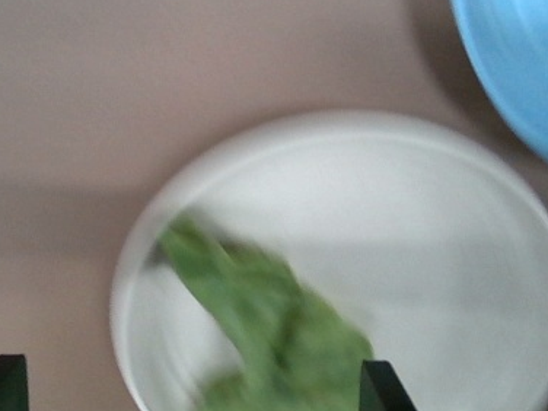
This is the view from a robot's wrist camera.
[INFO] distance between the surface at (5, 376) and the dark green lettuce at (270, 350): 5in
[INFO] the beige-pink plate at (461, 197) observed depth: 10in
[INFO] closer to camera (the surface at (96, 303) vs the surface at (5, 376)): The surface at (5, 376)
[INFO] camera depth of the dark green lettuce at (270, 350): 10in
